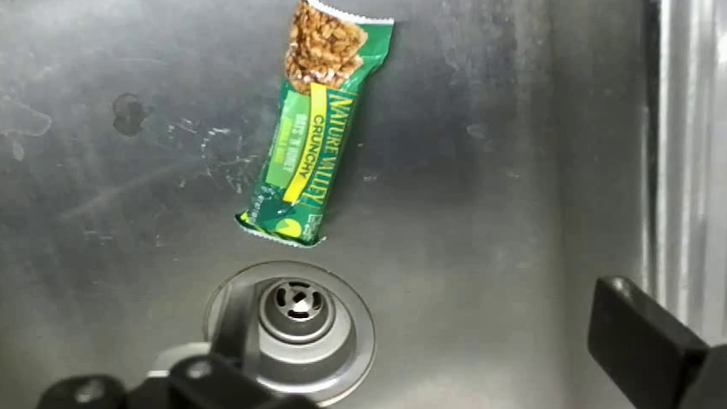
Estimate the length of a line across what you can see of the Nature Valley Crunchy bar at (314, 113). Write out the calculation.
True span ≈ 12.7 cm
Endpoints: (276, 239), (346, 13)
Span in pixels = √((346 - 276)² + (239 - 13)²) = 237 px
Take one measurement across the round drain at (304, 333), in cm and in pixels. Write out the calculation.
True span ≈ 11.4 cm
Endpoints: (237, 275), (359, 382)
Span in pixels = √((359 - 237)² + (382 - 275)²) = 162 px
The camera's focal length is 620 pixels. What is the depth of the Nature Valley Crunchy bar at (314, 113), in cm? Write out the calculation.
Distance from the camera = focal length · true span / span in pixels = 620 · 12.7 / 237 = 33.2 cm
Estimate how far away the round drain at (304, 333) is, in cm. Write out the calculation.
Distance from the camera = focal length · true span / span in pixels = 620 · 11.4 / 162 = 43.6 cm
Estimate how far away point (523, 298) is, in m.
0.378
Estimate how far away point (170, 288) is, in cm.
40.4
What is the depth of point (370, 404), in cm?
43.2
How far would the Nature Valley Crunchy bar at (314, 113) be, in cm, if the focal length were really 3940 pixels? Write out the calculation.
Distance from the camera = focal length · true span / span in pixels = 3940 · 12.7 / 237 = 211.1 cm
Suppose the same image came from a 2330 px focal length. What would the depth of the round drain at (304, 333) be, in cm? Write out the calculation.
Distance from the camera = focal length · true span / span in pixels = 2330 · 11.4 / 162 = 164.0 cm
